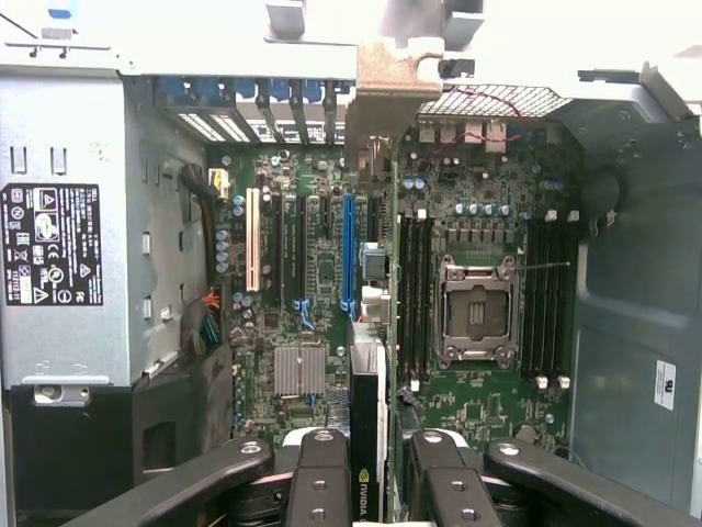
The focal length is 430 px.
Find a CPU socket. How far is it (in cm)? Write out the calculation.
Pixel: (476, 310)
Edge pixels: (475, 359), (478, 267)
Apparent size = sqrt((478 - 475)^2 + (359 - 267)^2) = 92 px
Physical size ≈ 8.3 cm
Distance = focal length * physical size / apparent size = 430 * 8.3 / 92 = 38.8 cm
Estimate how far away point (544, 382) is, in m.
0.378
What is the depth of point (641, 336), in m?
0.309
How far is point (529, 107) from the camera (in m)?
0.312
